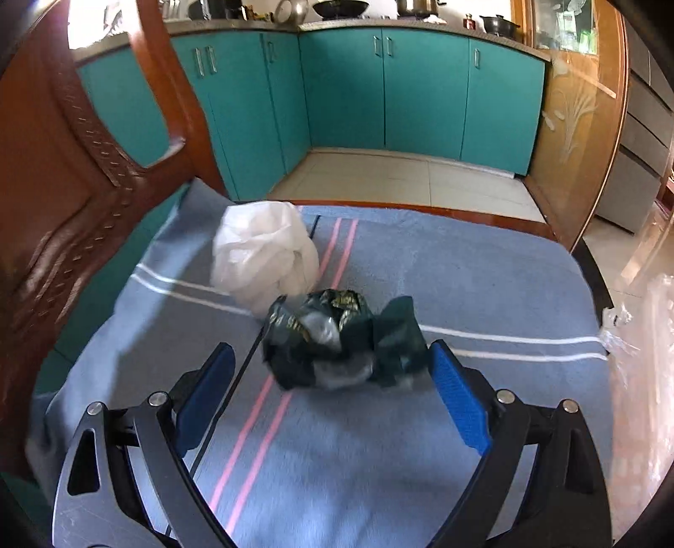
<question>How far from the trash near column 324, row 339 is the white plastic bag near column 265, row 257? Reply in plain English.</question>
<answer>Taking depth into account, the white plastic bag near column 265, row 257 and the trash near column 324, row 339 are 55 mm apart.</answer>
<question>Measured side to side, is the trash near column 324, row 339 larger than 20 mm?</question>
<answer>yep</answer>
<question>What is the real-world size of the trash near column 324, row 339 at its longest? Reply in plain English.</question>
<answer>Physically, the trash near column 324, row 339 is about 69 mm in length.</answer>
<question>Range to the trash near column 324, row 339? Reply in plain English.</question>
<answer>The range from the camera to the trash near column 324, row 339 is 110 mm.</answer>
